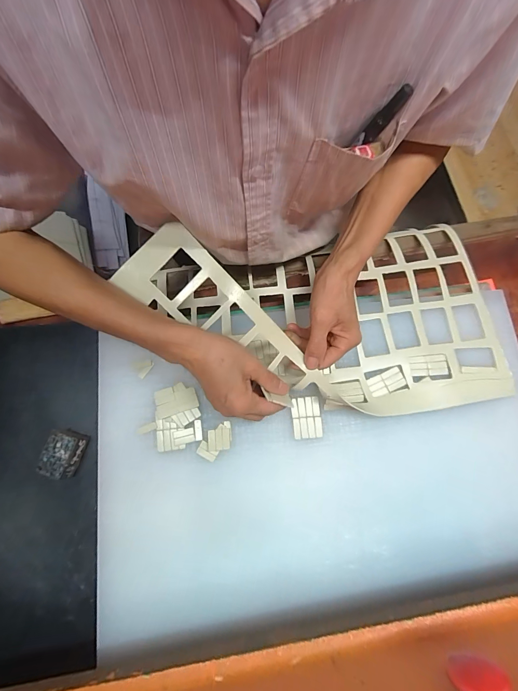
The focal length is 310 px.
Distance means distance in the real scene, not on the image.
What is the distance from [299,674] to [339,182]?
458mm

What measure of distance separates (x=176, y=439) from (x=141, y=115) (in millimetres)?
350

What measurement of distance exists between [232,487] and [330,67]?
43.7 centimetres

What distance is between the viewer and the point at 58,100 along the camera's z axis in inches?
8.23

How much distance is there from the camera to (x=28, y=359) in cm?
48.1

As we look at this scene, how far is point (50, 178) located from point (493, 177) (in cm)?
97.6

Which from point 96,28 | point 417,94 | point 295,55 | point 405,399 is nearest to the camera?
point 96,28

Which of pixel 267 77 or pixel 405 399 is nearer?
pixel 267 77

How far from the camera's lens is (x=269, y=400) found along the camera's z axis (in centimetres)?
35.6

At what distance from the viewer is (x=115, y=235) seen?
1399mm

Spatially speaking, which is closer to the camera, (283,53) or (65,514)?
(283,53)

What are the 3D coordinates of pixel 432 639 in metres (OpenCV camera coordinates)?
(0.157, 0.268, 0.279)

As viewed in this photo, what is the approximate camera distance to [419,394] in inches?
16.65

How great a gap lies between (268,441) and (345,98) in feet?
1.225

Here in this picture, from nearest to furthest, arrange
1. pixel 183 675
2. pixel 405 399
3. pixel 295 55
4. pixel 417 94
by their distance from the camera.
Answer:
pixel 295 55
pixel 417 94
pixel 183 675
pixel 405 399

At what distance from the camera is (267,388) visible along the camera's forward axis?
1.193ft

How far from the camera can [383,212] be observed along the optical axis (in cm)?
35.9

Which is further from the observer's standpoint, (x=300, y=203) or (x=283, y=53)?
(x=300, y=203)

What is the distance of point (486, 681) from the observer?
212 millimetres

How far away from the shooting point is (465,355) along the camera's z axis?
1.447ft

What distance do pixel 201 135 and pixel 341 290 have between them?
20.6 centimetres

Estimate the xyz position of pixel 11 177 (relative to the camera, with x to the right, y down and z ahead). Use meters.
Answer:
(-0.211, -0.143, 0.261)

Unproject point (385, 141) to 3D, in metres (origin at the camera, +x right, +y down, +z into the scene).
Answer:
(0.119, -0.191, 0.287)
